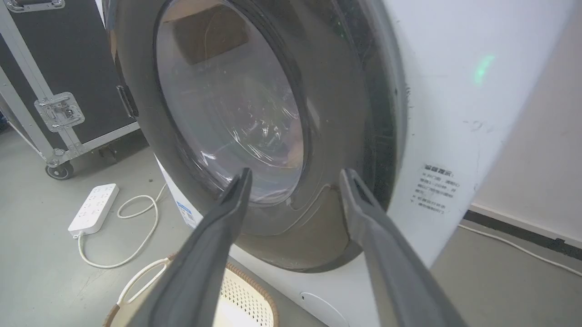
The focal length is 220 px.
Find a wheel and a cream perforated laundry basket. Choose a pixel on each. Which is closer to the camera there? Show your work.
Wheel: at (61, 173), depth ≈ 97.6 cm
Cream perforated laundry basket: at (245, 307), depth ≈ 51.1 cm
Comparison: 51.1 < 97.6
Closer to the camera: cream perforated laundry basket
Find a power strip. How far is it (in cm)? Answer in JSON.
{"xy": [89, 218], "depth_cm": 75.8}
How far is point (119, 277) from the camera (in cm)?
61.1
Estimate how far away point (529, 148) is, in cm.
53.7
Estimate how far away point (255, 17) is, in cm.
18.8
